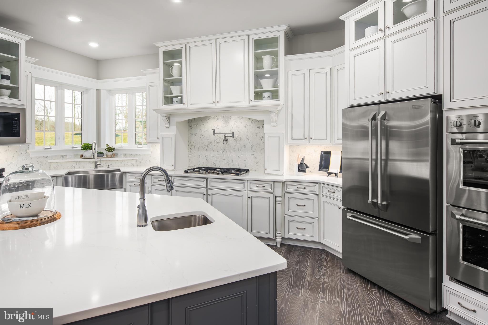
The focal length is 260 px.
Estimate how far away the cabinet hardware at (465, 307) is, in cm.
193.1
